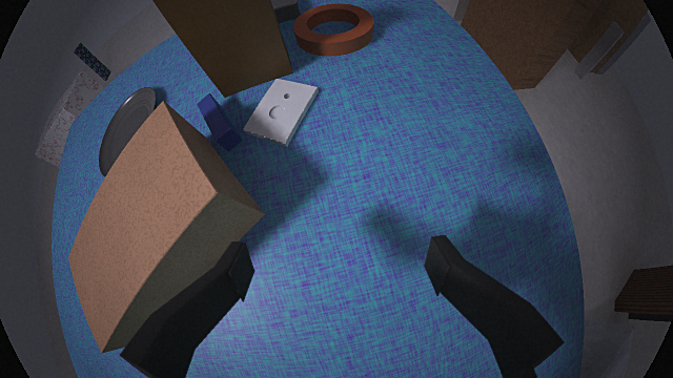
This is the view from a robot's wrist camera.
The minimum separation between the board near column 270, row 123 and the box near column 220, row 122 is 0.007 m.
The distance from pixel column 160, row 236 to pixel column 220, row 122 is 0.139 m.
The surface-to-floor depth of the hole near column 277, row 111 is 0.003 m.
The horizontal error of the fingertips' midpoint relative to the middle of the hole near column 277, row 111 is 0.168 m.
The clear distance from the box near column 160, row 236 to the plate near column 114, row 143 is 0.083 m.
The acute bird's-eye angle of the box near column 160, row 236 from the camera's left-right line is 45°.
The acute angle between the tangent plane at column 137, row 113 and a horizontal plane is 1°.
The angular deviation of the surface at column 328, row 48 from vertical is 0°.
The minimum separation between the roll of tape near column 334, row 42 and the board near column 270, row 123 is 0.061 m.
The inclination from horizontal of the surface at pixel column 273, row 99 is 0°.
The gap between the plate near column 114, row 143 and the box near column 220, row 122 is 0.110 m.
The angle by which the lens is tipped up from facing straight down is 16°.
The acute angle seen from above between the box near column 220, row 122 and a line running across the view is 51°.
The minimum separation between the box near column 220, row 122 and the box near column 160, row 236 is 0.012 m.
